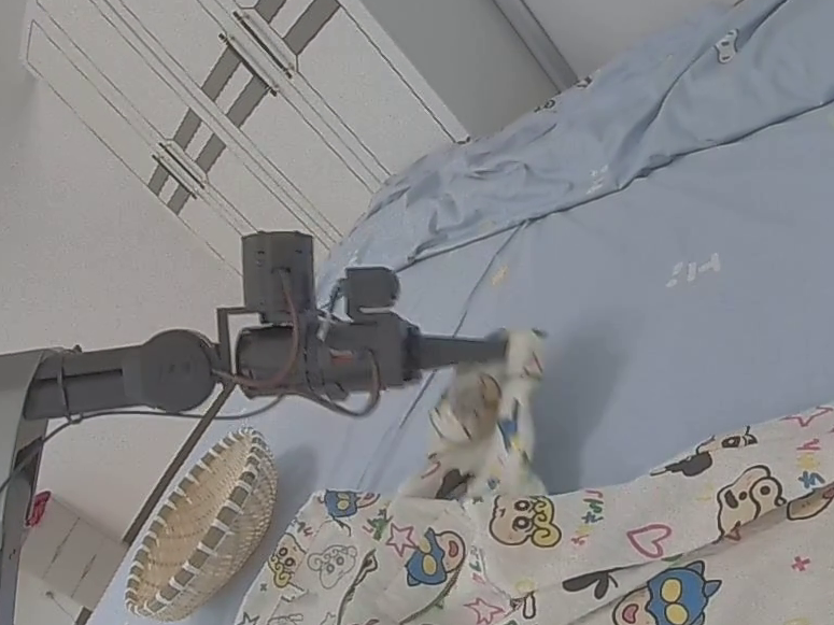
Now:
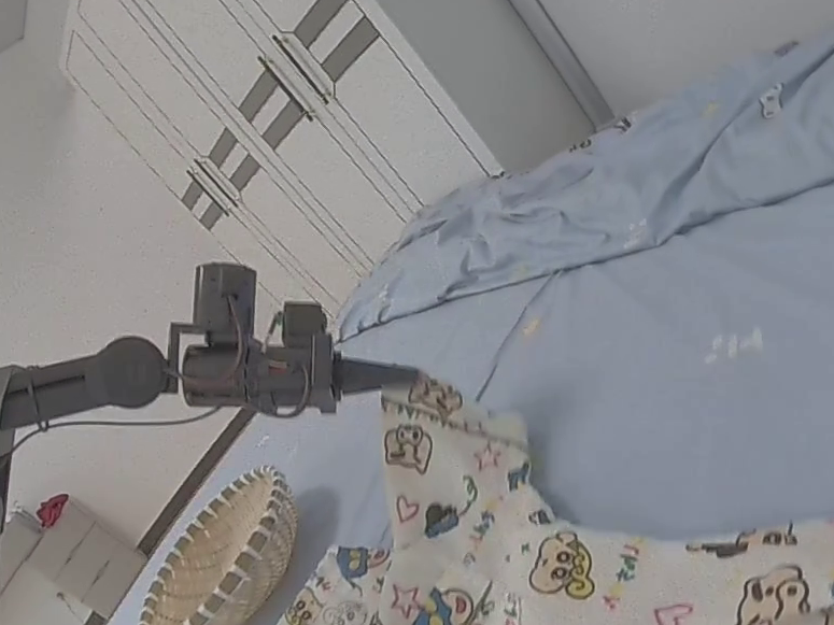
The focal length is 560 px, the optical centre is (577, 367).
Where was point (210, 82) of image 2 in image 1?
[172, 64]
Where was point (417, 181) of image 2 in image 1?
[383, 151]
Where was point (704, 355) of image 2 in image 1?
[665, 281]
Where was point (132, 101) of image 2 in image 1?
[95, 88]
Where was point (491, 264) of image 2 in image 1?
[459, 221]
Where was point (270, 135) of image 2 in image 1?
[234, 112]
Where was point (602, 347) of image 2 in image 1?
[568, 285]
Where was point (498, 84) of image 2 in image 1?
[461, 51]
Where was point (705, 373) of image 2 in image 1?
[666, 297]
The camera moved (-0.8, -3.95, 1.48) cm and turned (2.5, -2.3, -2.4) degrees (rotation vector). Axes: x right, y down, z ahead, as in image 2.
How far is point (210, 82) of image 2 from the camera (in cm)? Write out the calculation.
Same point in image 1: (172, 64)
Lens distortion: too large to triangulate
Estimated depth: about 148.6 cm
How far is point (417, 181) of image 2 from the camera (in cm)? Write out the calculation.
Same point in image 1: (383, 151)
Lens distortion: too large to triangulate
Estimated depth: about 154.1 cm
